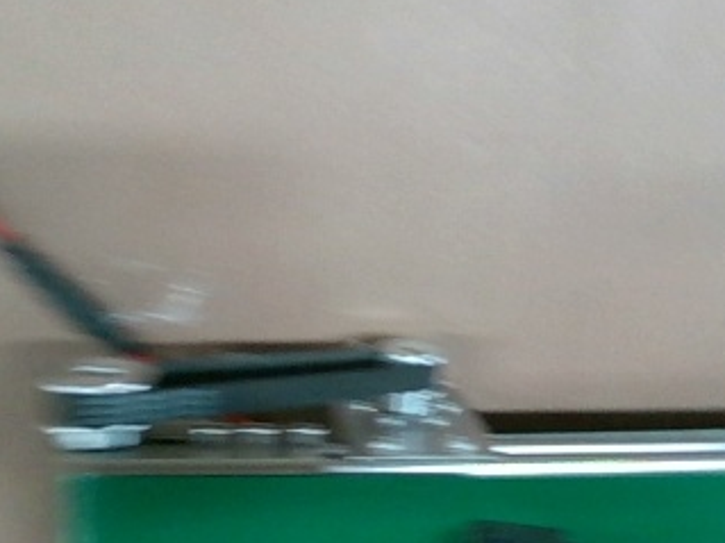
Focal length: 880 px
Of the surface at (205, 519) and the surface at (651, 169), the more remote from the camera is the surface at (651, 169).
Seen from the camera, the surface at (332, 419) lies at a depth of 0.292 m.
In camera coordinates, the surface at (692, 296) has a depth of 0.349 m.
The estimated depth of the surface at (339, 253) from the camera is 0.327 m.
Between the surface at (203, 430) and the surface at (289, 246), the greater distance from the camera belongs to the surface at (289, 246).
From the surface at (692, 296) to the surface at (203, 430) it is 0.201 m.
